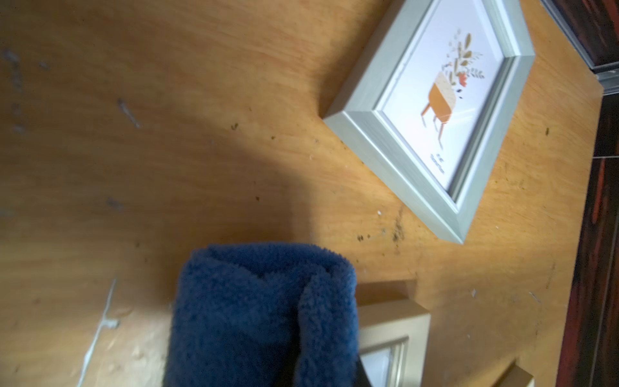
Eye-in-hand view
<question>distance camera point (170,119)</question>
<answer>About 9.2 cm.</answer>
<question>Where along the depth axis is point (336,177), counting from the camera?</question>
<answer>About 13.5 cm.</answer>
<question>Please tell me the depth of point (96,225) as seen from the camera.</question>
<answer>About 8.4 cm.</answer>
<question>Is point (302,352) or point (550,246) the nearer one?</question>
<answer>Point (302,352).</answer>
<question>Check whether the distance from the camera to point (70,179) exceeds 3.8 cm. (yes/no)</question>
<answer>Yes.</answer>
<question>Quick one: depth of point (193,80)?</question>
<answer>About 9.5 cm.</answer>
